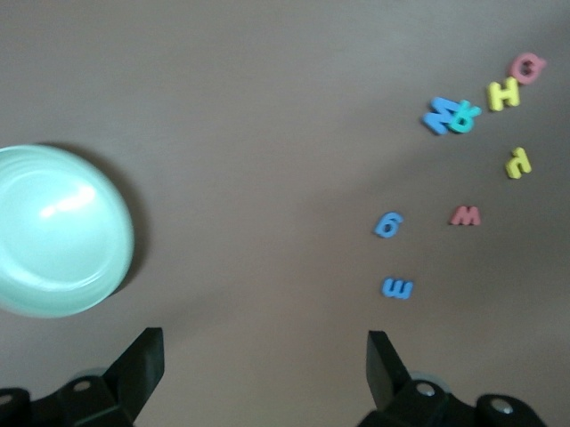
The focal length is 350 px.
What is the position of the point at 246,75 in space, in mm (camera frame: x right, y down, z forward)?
(-47, -160, 386)

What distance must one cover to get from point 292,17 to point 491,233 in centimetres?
36.3

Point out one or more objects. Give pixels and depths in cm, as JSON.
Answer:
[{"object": "green plate", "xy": [58, 232], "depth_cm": 40.6}]

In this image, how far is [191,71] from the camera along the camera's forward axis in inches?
15.02

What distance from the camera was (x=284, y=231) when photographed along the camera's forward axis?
43.0 cm

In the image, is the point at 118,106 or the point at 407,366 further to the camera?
the point at 407,366

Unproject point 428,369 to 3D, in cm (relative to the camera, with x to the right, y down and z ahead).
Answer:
(20.2, 21.8, 49.0)

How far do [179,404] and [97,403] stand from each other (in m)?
0.446

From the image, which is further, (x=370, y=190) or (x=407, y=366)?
(x=407, y=366)

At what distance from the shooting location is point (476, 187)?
1.424ft

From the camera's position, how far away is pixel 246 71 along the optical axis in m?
0.385

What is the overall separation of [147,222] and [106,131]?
114 millimetres

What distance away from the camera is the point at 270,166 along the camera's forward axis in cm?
41.1

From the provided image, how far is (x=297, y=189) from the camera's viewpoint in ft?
1.374

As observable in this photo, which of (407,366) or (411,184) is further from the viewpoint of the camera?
(407,366)

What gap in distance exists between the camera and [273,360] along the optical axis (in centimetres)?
47.1

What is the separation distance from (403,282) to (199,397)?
322mm

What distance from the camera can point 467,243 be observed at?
1.478 feet
